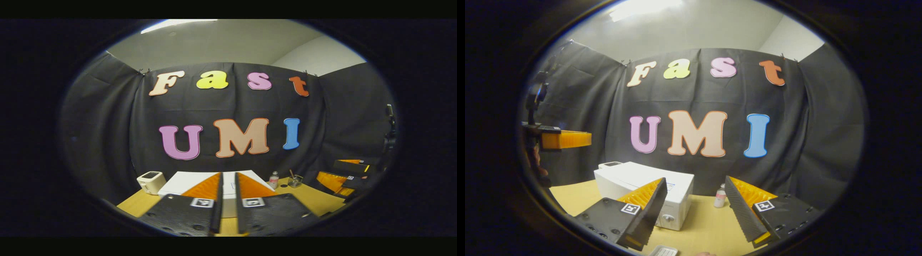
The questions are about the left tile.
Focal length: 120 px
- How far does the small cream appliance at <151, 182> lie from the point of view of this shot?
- 48.1 centimeters
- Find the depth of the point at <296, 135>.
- 75.9 centimeters
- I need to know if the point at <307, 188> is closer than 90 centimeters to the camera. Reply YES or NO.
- YES
